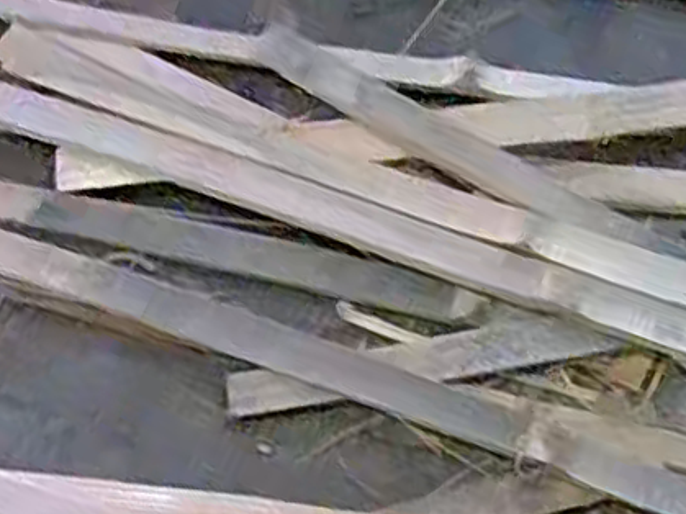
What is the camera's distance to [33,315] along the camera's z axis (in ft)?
1.716

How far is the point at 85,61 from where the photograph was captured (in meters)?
0.556

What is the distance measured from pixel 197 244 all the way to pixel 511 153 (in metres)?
0.172

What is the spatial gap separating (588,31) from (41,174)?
0.319m

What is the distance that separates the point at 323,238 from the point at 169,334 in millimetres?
95

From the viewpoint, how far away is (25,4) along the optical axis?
560mm

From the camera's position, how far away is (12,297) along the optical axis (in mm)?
523

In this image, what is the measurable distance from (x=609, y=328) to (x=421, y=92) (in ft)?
0.522

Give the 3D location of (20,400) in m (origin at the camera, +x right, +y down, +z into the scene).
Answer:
(-0.166, 0.074, 0.516)

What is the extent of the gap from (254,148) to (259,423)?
0.147m

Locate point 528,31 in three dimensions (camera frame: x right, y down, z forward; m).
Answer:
(0.107, -0.130, 0.590)

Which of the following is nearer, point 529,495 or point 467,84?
point 529,495

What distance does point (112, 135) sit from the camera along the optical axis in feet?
1.782

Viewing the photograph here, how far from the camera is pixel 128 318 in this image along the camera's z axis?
526 millimetres

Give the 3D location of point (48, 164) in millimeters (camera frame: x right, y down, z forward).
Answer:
(-158, -49, 539)

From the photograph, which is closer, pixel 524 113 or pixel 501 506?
pixel 501 506

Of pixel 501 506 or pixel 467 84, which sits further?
pixel 467 84

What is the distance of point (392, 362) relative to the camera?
515mm

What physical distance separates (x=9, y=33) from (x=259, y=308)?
0.207 metres

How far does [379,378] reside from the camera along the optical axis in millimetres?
514

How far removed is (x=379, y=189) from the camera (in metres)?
0.536
